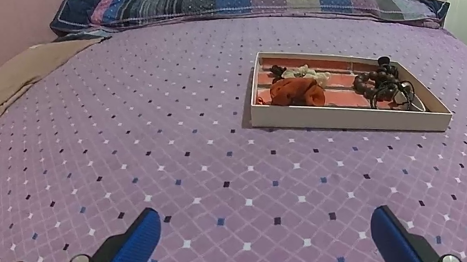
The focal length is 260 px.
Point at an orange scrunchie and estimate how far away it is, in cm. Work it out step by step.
Position in the image: (299, 91)
Edges: (270, 91), (323, 92)
Size in pixels = sqrt((323 - 270)**2 + (92 - 91)**2) = 53 px
Physical size ~ 7.5 cm
Depth = focal length * physical size / size in pixels = 260 * 7.5 / 53 = 36.8 cm
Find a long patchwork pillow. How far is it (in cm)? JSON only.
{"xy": [121, 3], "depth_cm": 107.8}
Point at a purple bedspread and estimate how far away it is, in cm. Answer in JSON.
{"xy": [137, 123], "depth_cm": 37.0}
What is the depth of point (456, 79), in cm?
55.0
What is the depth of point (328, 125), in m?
0.357
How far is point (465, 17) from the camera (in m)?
1.104
